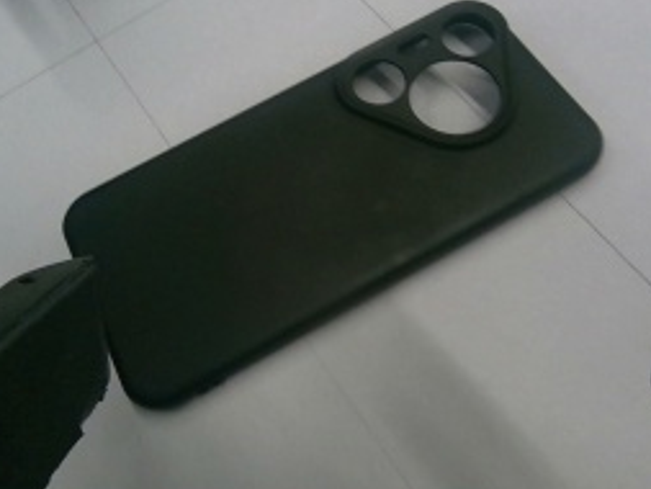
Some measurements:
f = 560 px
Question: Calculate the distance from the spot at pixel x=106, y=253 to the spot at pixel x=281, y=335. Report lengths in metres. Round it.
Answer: 0.06

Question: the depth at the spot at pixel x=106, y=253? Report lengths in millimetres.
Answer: 173

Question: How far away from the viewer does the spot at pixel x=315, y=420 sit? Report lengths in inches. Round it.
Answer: 6

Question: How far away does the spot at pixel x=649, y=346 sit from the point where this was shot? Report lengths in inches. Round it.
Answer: 6

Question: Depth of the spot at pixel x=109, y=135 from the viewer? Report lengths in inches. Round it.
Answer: 8

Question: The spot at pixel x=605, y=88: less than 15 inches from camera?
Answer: yes

